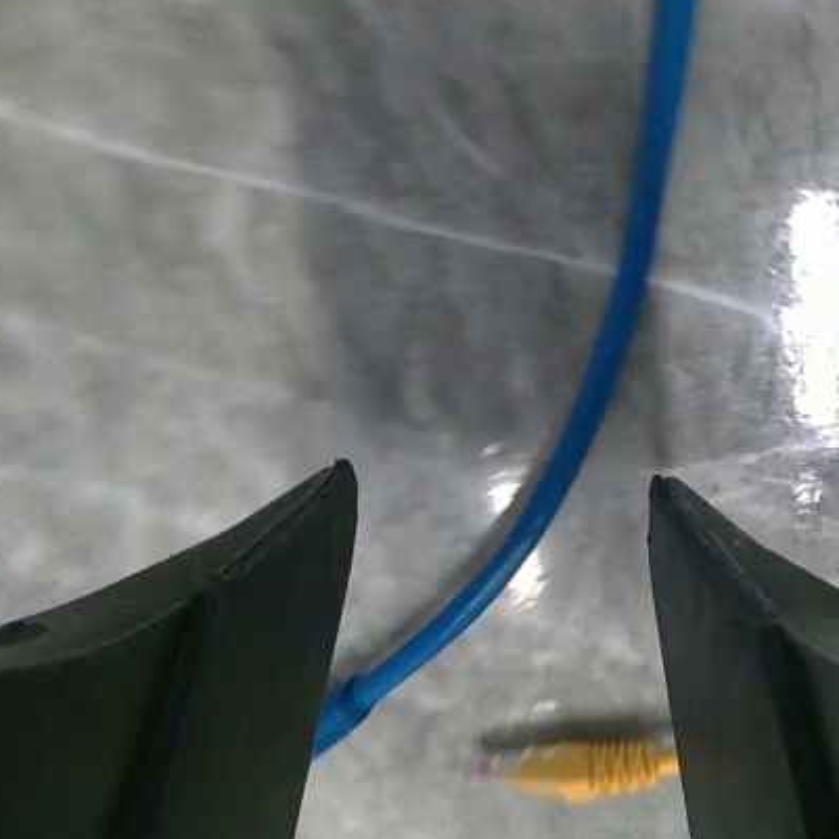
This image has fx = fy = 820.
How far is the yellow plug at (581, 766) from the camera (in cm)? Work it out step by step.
True size ≈ 1.3 cm
Opposite edges: (581, 743), (581, 802)
Size in the image = 802 − 743 = 59 px
Distance = focal length × true size / size in the image = 820 × 1.3 / 59 = 18.1 cm
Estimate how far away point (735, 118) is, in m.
0.139
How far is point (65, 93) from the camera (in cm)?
14.4
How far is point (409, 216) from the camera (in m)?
0.149
